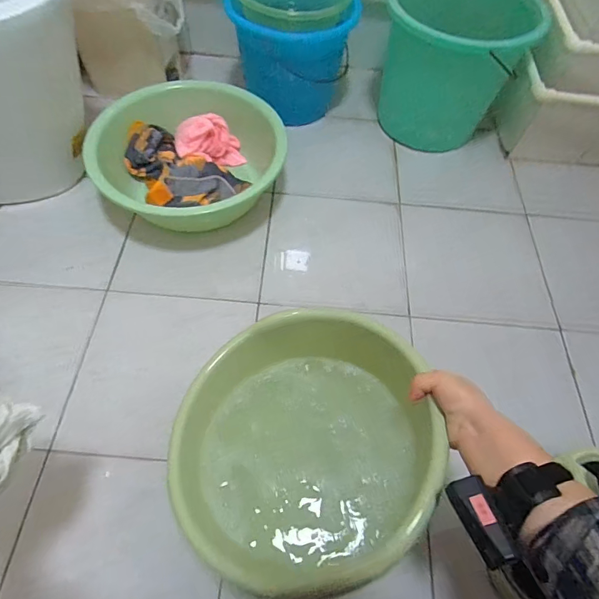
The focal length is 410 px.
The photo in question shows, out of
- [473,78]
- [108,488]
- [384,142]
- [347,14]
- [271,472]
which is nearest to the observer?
[271,472]

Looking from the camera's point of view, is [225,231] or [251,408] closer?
[251,408]

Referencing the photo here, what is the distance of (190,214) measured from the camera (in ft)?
2.885

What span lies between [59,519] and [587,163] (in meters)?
1.546

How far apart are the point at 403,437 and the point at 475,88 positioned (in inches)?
31.22

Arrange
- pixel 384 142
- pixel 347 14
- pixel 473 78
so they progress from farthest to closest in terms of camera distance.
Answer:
pixel 384 142, pixel 347 14, pixel 473 78

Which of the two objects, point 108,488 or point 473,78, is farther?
point 473,78

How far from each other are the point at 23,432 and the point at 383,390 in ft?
1.536

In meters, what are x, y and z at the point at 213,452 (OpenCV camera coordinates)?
(-0.121, 0.215, 0.584)

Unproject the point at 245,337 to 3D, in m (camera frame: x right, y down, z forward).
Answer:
(-0.084, 0.058, 0.636)

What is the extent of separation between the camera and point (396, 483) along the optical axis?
1.827ft

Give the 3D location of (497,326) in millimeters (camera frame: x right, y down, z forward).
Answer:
(384, 52, 803)

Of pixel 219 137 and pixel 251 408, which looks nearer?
pixel 251 408

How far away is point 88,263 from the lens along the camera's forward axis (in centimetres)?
87.4

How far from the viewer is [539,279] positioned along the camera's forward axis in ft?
3.069

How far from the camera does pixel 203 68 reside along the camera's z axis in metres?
1.311

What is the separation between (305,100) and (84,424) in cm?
98.2

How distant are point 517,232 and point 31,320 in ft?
3.432

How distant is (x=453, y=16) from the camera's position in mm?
1070

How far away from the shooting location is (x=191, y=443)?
1.864 ft

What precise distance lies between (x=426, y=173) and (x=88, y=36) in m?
0.973

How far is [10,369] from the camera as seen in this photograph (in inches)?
28.91

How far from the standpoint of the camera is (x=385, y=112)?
1.097m
